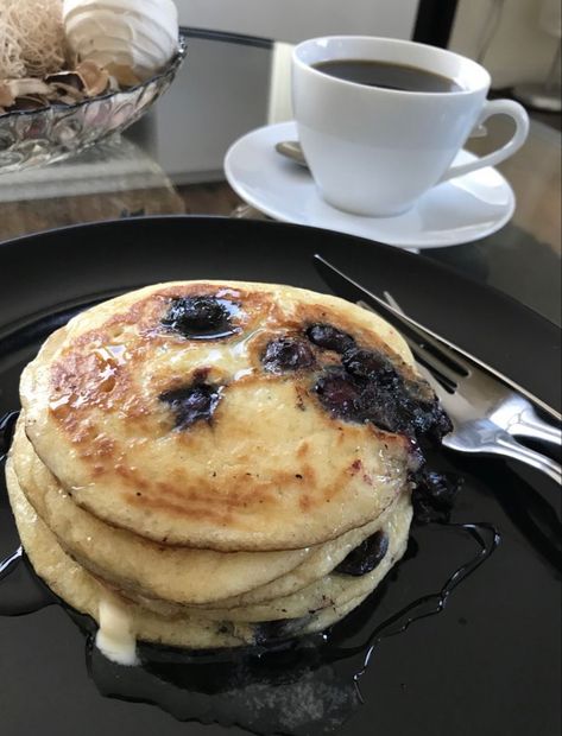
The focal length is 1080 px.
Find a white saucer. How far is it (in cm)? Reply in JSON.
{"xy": [408, 229], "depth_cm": 50.2}
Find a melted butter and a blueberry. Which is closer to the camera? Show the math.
Melted butter: pixel (115, 633), depth ≈ 30.1 cm
Blueberry: pixel (197, 316), depth ≈ 34.1 cm
Comparison: 30.1 < 34.1
Closer to the camera: melted butter
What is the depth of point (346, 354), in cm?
33.9
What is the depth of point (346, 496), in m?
0.30
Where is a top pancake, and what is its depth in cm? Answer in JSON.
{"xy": [225, 449], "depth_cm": 30.3}
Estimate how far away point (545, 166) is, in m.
0.61
